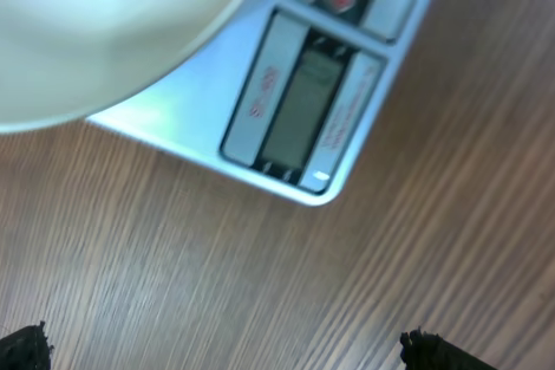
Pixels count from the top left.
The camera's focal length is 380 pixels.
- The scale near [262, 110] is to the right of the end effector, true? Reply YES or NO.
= YES
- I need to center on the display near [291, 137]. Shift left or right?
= right
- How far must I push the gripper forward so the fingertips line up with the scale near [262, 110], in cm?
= 10.2
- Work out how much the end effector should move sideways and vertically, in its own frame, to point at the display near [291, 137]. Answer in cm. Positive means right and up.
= [2.5, 2.6]
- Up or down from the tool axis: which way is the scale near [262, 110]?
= up
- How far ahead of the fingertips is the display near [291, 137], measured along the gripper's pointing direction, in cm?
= 10.2
